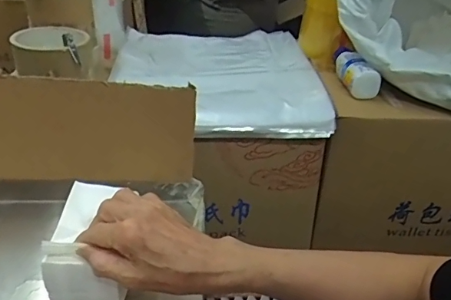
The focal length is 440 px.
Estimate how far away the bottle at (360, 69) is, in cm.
73.7
